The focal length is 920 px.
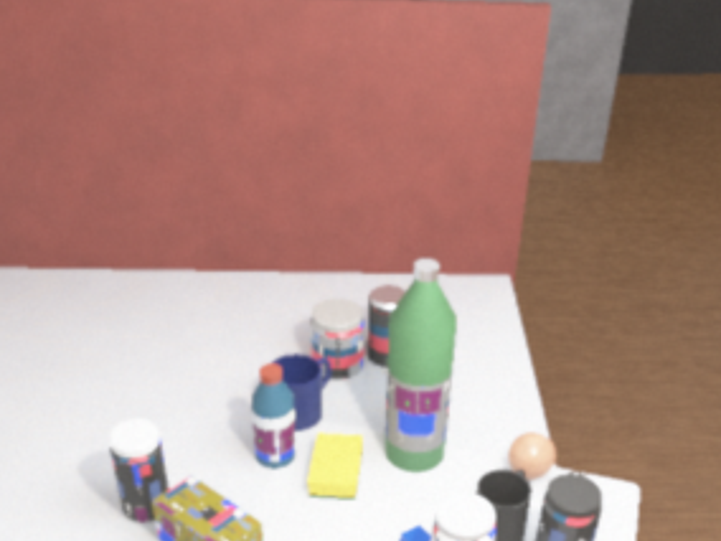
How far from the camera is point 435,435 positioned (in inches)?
48.69

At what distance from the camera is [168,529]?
1118 mm

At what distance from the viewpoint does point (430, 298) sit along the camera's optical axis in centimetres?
114.3

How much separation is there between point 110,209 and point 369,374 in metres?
0.560

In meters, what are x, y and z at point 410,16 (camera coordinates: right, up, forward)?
(0.079, 0.387, 1.488)

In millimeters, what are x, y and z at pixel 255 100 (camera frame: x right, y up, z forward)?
(-169, 271, 1558)

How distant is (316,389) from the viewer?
1.317 meters

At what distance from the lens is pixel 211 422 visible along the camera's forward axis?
53.41 inches

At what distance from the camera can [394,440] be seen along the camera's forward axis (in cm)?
125.0

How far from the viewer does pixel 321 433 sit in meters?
1.287

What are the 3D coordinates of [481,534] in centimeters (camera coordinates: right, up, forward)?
(13.4, -29.3, 98.9)

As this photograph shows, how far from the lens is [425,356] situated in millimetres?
1160

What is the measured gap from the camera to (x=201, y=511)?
43.31 inches
